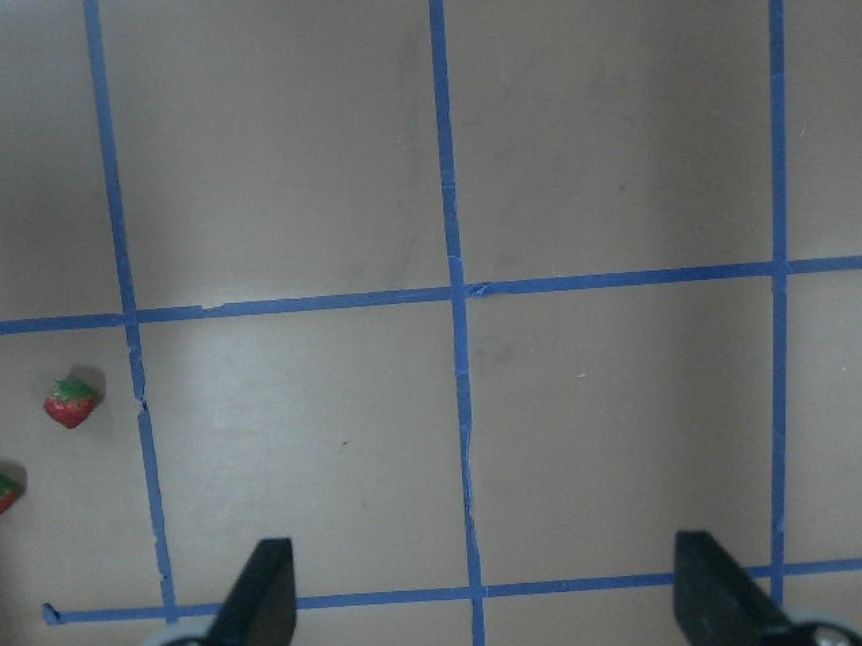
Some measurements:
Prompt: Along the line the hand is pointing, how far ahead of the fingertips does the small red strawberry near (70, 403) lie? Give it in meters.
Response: 0.281 meters

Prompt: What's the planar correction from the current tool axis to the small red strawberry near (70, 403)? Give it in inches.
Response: left 10.8 inches, then down 1.1 inches

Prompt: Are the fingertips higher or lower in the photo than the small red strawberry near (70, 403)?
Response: lower

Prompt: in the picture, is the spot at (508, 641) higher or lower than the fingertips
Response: lower

